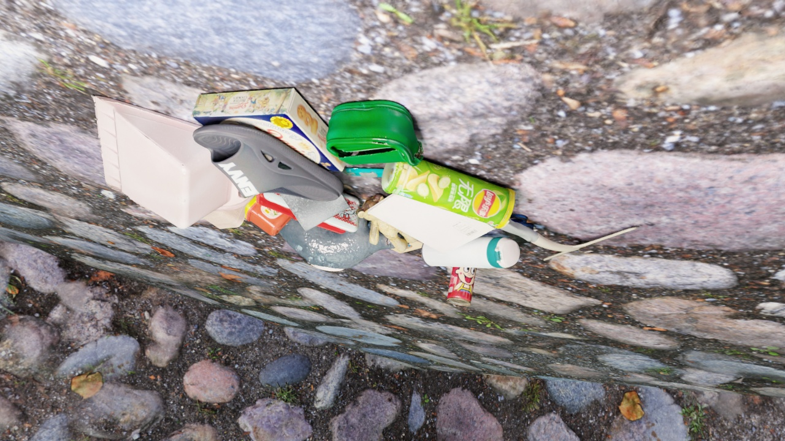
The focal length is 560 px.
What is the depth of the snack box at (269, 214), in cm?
115.2
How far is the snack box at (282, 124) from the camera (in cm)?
90.3
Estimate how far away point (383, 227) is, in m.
1.11
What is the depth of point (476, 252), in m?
1.14
